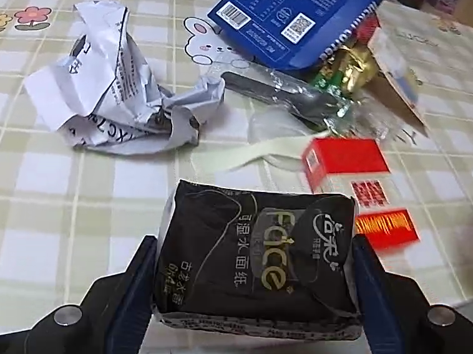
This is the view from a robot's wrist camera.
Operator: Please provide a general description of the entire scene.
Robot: A gripper is positioned around a black packet with printed lettering above a table covered with a checked, cartoon-patterned cloth. Behind the packet lie crumpled printed paper, a blue package, a red box and assorted plastic and shiny wrappers. The table appears cluttered with discarded packaging.
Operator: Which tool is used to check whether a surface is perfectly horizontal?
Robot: A spirit level
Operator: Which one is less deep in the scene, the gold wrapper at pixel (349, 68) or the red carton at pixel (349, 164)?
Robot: the red carton
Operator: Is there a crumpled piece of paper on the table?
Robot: Yes, there is.
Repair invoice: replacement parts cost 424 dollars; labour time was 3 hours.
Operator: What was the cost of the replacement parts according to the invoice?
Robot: 424 dollars
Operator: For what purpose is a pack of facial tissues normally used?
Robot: It normally supplies soft paper sheets for wiping the face, nose or hands.
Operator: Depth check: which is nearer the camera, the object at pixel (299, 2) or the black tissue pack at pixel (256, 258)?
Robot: the black tissue pack
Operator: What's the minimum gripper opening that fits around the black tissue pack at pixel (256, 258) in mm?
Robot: 55 millimetres
